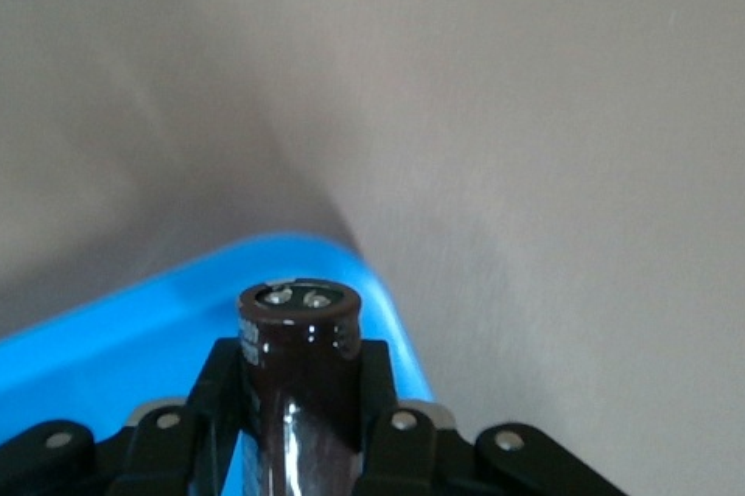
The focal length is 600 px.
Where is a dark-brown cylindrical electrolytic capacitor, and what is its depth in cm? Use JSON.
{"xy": [299, 330], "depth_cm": 12.9}
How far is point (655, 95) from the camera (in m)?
0.210
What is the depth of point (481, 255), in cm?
21.8
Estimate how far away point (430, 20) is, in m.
0.200
